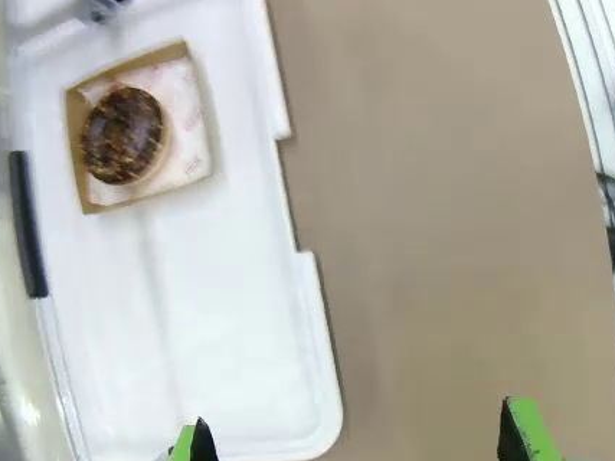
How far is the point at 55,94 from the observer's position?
0.499 metres

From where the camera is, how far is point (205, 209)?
468 mm

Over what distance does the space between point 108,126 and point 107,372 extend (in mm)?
244

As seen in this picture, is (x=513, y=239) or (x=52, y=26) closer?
(x=513, y=239)

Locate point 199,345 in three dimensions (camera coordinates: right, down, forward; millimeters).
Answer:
(-101, 105, 470)

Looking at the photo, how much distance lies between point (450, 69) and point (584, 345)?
0.882 ft

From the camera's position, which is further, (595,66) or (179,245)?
(595,66)

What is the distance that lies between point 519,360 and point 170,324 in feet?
1.052

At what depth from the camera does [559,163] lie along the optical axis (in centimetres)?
41.5

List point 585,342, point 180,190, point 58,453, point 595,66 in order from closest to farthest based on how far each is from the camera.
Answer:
point 58,453
point 585,342
point 180,190
point 595,66

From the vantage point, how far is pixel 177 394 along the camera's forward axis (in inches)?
18.64

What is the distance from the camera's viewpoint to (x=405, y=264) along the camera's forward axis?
44.1 cm

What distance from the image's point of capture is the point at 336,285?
45.2 centimetres

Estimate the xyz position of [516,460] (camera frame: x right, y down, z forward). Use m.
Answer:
(0.055, 0.060, 0.120)

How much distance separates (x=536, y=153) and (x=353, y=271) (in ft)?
0.625

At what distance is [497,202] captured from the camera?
16.75 inches

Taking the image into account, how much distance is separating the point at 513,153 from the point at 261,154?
21.8 centimetres

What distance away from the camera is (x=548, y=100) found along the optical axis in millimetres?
415

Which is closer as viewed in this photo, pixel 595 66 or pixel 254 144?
pixel 254 144

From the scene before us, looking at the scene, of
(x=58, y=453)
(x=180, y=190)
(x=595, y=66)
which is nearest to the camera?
(x=58, y=453)

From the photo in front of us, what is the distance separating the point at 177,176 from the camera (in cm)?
47.2

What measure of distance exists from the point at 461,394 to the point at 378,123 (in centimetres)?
24.8

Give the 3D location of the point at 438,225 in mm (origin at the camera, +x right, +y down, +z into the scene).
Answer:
(111, -5, 435)
